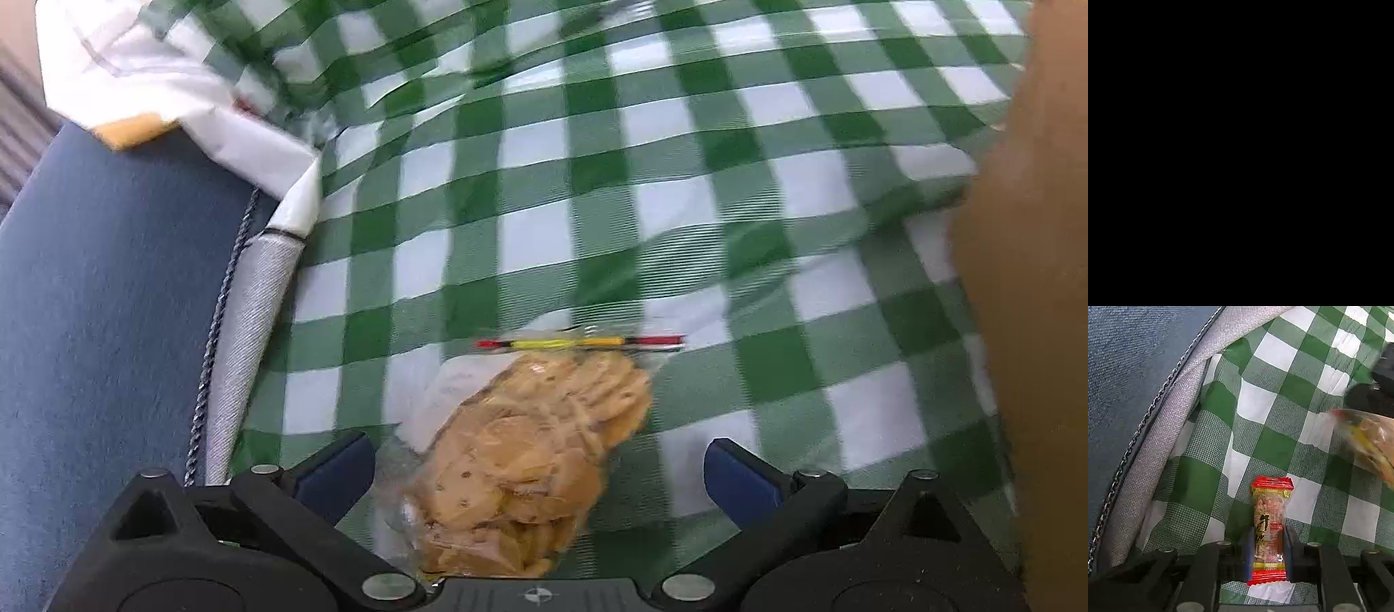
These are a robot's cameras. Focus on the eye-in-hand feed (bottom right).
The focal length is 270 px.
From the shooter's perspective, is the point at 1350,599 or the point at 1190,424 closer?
the point at 1350,599

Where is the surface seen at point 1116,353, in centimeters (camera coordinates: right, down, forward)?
(-4.6, -3.8, 8.3)

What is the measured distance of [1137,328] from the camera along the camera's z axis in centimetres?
8.9

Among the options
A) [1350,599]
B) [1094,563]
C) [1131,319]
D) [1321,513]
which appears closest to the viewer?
[1350,599]

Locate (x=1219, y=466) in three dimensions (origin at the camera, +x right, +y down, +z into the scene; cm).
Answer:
(-1.3, 0.5, 15.3)

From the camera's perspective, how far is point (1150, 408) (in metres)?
0.149

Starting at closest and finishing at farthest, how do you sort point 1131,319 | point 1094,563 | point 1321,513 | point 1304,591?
point 1131,319 → point 1094,563 → point 1304,591 → point 1321,513

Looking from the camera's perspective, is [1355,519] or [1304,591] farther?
[1355,519]

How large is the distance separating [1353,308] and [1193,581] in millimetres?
317

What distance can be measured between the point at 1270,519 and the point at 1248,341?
149 millimetres

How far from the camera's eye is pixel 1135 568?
0.079m

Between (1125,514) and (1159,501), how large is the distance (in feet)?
0.073

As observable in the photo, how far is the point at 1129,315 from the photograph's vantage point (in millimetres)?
81

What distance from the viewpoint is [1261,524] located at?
0.482 feet

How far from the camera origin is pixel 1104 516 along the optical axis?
12.5cm

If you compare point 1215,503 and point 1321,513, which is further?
point 1321,513

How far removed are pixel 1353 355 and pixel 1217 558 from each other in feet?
0.789

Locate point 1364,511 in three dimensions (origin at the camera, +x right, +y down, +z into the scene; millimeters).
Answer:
(97, 42, 192)

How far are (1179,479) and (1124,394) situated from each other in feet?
0.189

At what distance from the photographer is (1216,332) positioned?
189 millimetres

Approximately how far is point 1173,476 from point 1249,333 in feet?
0.462

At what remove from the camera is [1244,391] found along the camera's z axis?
20.3 centimetres

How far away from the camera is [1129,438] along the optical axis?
13.2 cm
